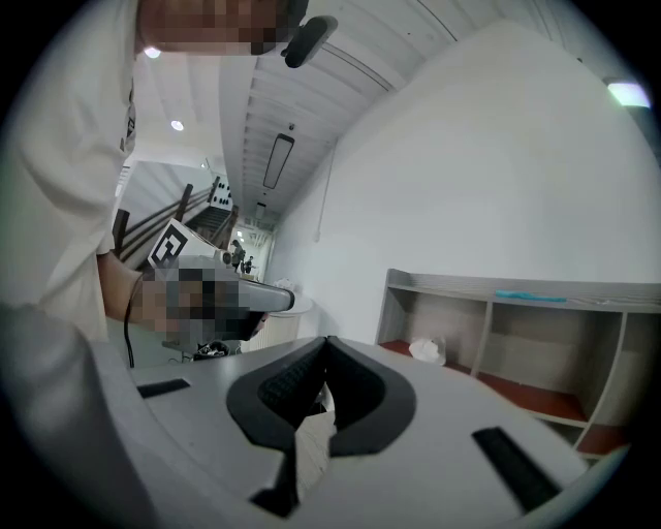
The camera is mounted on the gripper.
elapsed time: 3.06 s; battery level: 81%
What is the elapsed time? The elapsed time is 3.06 s.
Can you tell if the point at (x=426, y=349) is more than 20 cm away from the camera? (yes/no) Yes
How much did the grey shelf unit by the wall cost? The photo can't show what the shelf unit cost, so I can't tell.
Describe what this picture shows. A fisheye view past black gripper jaws shows a person in a white top holding a device on the left, with a white wall, ceiling lights and a grey shelf unit with reddish-brown shelf surfaces on the right.
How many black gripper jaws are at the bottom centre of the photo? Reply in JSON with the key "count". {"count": 2}
